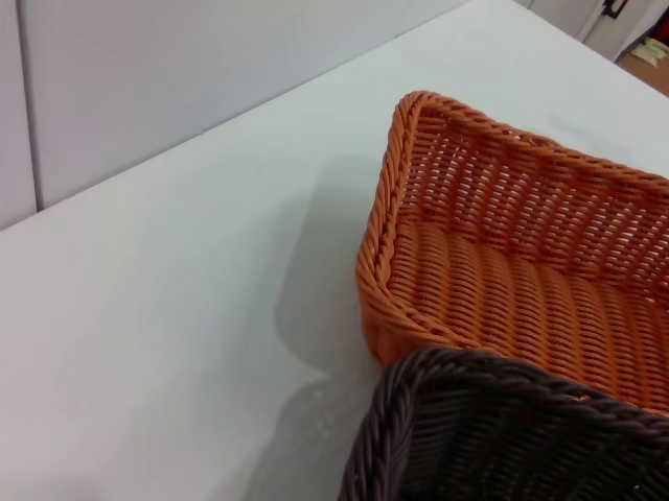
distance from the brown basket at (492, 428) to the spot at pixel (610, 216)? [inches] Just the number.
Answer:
8.7
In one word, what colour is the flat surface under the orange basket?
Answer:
White
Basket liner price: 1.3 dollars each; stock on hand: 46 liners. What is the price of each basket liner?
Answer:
Each basket liner costs 1.3 dollars.
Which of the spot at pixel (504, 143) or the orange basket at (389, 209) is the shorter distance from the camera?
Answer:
orange basket at (389, 209)
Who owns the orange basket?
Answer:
The photo can't show who owns the orange basket.
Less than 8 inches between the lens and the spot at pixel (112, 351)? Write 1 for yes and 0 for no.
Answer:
0
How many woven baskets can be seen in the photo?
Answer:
Two baskets
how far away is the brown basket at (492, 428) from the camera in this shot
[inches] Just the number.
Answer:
12.8
